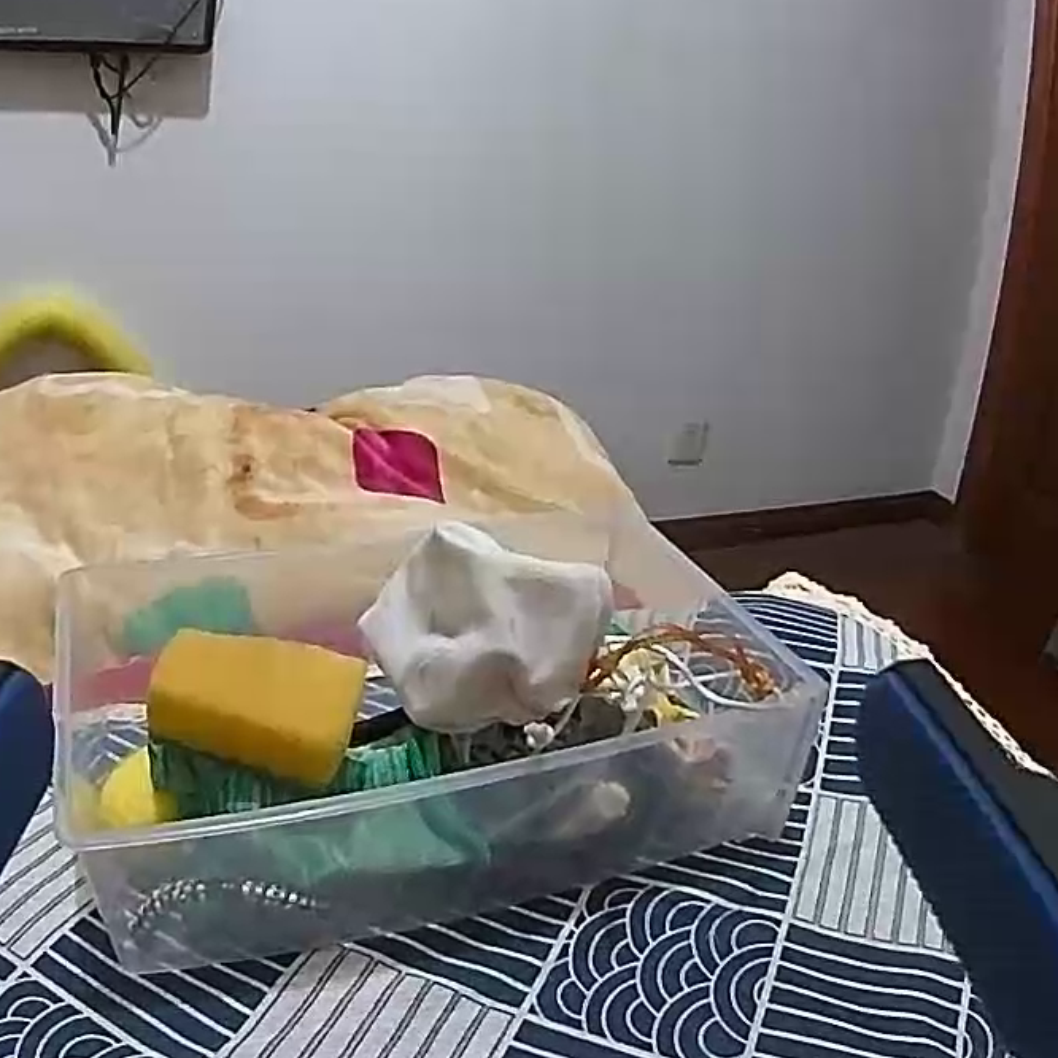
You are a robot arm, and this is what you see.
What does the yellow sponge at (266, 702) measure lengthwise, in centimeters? approx. 6.3 centimetres
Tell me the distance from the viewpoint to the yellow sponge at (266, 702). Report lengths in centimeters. approx. 28.1 centimetres
